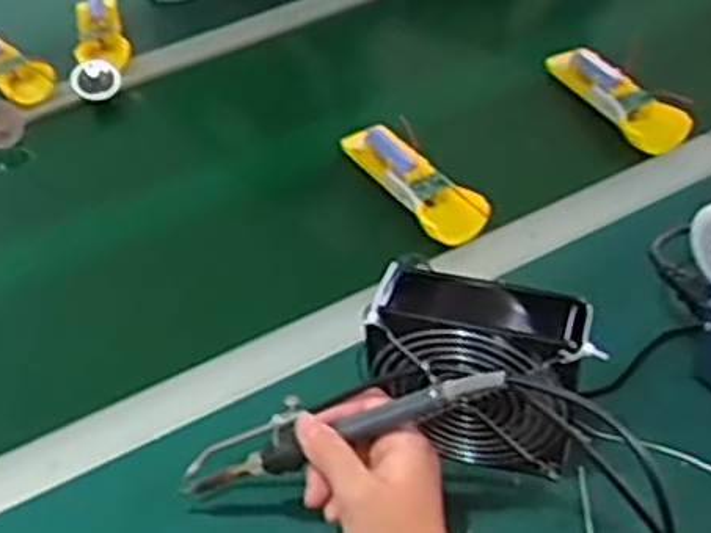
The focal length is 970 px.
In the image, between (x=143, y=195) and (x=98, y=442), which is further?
(x=143, y=195)

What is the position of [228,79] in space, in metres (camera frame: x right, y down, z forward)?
(-0.150, -0.221, 1.140)

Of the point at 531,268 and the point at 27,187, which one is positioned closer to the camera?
the point at 531,268

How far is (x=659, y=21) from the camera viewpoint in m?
1.130

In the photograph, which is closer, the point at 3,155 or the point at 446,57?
the point at 3,155

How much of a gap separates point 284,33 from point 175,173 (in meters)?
0.206

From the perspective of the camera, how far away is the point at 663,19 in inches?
44.48

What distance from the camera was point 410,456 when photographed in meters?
0.509

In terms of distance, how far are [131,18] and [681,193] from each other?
2.252 ft

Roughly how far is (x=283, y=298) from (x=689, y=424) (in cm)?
58.4

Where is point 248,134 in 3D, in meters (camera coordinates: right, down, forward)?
(-0.133, -0.165, 1.204)

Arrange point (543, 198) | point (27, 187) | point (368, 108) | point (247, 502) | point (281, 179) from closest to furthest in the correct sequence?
point (247, 502) < point (543, 198) < point (27, 187) < point (281, 179) < point (368, 108)

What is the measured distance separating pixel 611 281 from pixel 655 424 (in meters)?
0.165

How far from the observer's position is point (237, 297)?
3.579ft

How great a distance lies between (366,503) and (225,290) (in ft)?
2.014

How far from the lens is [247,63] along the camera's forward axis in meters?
1.119

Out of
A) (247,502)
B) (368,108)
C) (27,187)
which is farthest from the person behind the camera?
(368,108)

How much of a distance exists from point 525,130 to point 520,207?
69mm

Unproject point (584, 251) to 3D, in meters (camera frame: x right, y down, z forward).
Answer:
(0.171, -0.011, 0.726)

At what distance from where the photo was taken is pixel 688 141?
0.780m

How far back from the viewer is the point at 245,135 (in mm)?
1206

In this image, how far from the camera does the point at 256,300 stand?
109.7 centimetres

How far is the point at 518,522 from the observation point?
559 mm
